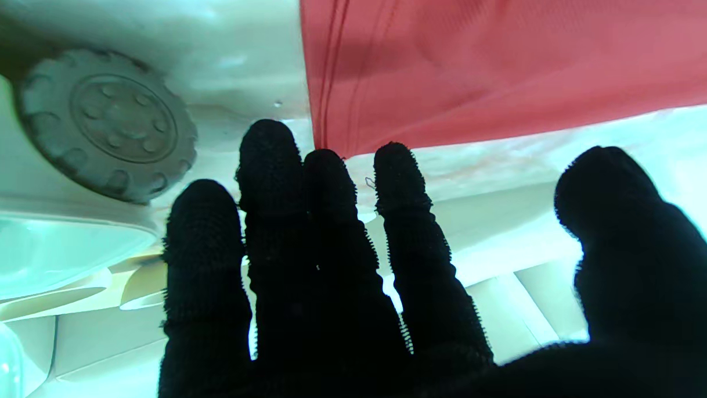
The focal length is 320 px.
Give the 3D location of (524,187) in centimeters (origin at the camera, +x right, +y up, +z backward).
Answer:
(30.4, 2.0, -55.6)

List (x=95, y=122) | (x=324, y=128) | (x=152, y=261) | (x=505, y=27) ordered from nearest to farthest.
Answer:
(x=95, y=122)
(x=505, y=27)
(x=324, y=128)
(x=152, y=261)

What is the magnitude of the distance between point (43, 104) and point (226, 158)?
0.397 ft

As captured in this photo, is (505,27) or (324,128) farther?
(324,128)

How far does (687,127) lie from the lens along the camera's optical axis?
0.385 meters

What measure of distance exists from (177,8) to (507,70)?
6.74 inches

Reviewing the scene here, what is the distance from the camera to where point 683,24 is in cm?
17.4

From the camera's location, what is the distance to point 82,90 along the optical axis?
110 mm

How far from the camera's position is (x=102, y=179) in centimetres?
11.4

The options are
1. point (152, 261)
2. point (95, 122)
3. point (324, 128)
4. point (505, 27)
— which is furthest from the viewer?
point (152, 261)

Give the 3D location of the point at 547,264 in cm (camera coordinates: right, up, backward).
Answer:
(33.5, -11.4, -54.1)

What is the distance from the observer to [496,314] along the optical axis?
1.639ft

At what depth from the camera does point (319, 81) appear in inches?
6.40

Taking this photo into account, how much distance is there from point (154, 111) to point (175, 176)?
0.085 ft

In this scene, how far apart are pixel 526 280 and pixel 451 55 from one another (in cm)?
48.6

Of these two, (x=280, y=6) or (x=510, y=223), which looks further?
(x=510, y=223)

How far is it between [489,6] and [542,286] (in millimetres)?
525

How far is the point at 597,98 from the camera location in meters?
0.245

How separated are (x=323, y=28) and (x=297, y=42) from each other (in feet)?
0.042

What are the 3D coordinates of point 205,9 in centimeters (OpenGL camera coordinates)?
(-5.3, 6.7, -11.2)

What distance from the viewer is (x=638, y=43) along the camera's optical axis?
0.607 feet

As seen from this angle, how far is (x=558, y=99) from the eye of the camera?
0.234m

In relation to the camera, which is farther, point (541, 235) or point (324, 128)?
point (541, 235)
